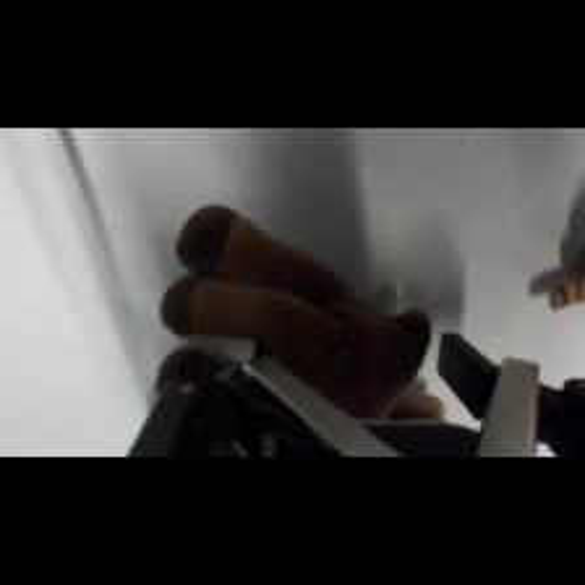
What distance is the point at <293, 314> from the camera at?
12.0cm
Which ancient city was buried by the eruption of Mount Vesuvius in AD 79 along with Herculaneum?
Pompeii
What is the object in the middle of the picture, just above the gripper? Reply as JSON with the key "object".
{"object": "brown plush toy"}
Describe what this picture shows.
A dim, slightly blurry view shows a brown plush toy with dark-tipped legs lying on a pale cloth surface, with a robot gripper in the foreground and part of a striped tan object at the right edge.
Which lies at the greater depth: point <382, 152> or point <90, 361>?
point <90, 361>
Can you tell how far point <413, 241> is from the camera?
16.0cm
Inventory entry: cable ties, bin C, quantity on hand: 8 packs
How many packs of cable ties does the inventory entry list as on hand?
The entry lists 8 packs of cable ties on hand.
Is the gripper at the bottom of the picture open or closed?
Open
